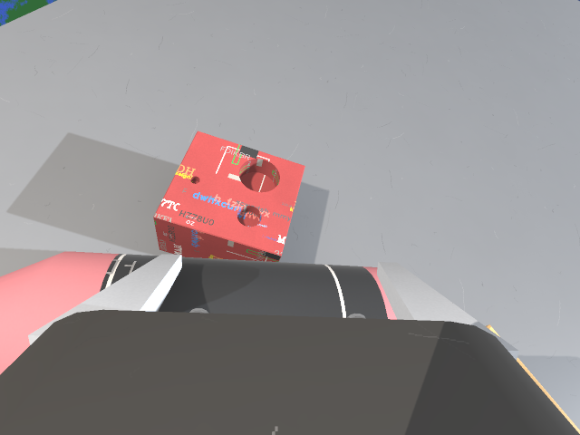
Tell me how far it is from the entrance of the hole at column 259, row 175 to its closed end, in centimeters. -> 1.3 centimeters
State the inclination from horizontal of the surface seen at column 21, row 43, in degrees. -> 0 deg
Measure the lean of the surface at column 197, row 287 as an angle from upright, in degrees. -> 73 deg
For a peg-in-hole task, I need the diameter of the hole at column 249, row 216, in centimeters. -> 1.3 centimeters
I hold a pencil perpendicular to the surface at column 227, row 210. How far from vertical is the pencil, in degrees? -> 0 deg
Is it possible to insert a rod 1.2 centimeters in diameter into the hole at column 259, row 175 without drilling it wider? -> yes
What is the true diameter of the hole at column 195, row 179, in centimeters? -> 0.5 centimeters
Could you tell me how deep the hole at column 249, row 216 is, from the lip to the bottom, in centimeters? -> 0.6 centimeters
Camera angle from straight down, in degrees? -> 33 deg
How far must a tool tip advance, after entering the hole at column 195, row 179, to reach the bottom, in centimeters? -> 0.4 centimeters
